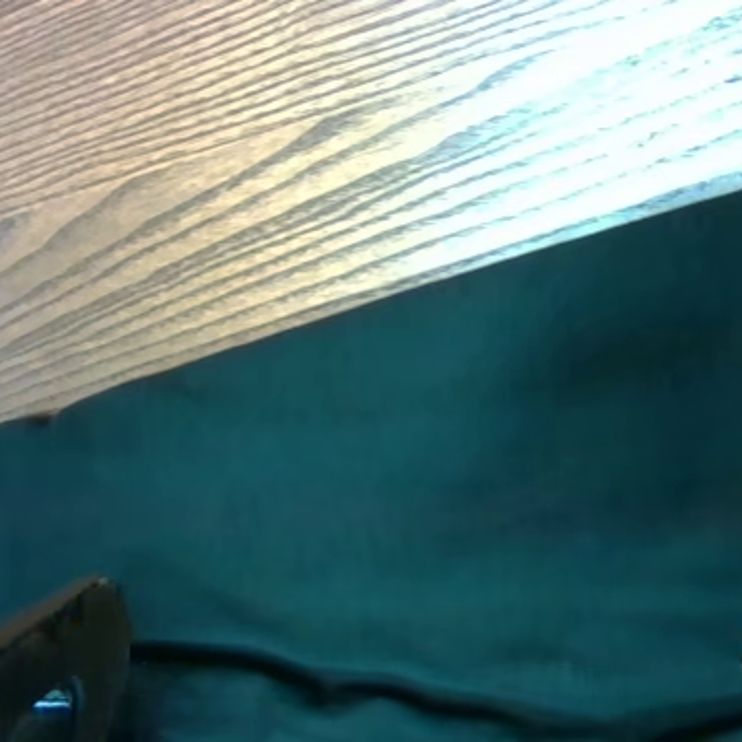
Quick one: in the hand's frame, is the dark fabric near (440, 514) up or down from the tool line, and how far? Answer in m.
down: 0.095 meters
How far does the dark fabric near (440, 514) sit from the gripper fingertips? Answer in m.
0.177 meters
